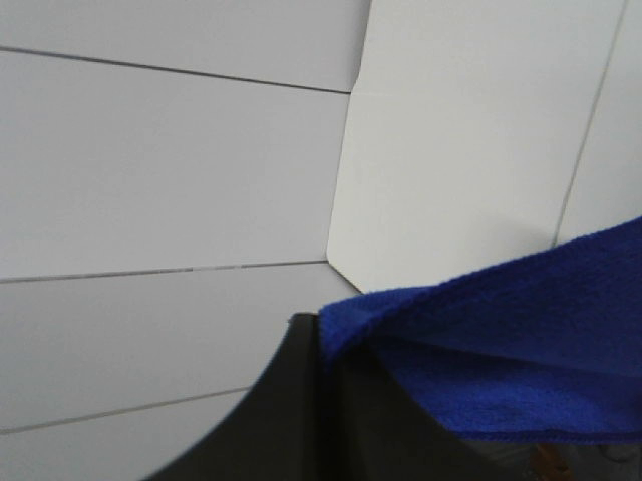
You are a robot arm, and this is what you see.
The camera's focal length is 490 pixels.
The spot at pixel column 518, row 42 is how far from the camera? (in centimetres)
69.0 cm.
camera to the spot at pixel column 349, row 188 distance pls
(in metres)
1.076 m.
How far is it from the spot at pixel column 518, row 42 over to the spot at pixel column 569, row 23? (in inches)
3.1 in.
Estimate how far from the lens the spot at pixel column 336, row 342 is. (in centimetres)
9.7 cm.
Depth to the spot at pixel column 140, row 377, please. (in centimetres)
88.3 cm.
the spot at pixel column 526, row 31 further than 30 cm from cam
Yes.
